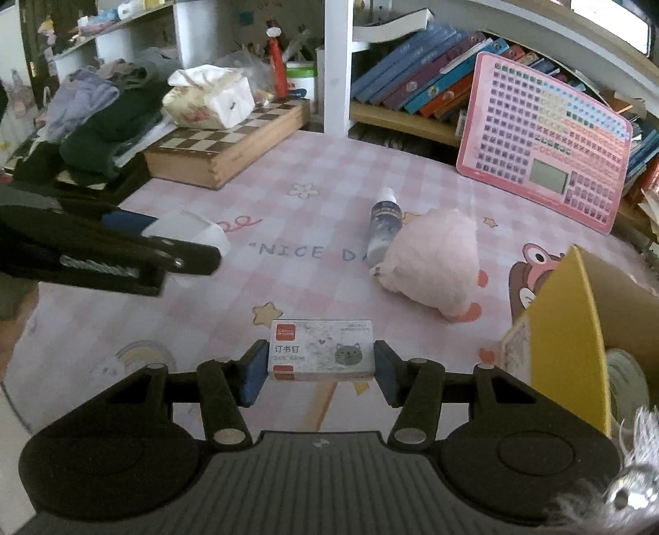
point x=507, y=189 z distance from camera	40.7 centimeters
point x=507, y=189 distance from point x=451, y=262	30.3 centimeters
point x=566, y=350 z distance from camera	12.9 centimeters
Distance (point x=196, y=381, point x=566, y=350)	18.4 centimeters
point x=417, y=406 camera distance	6.8 centimeters
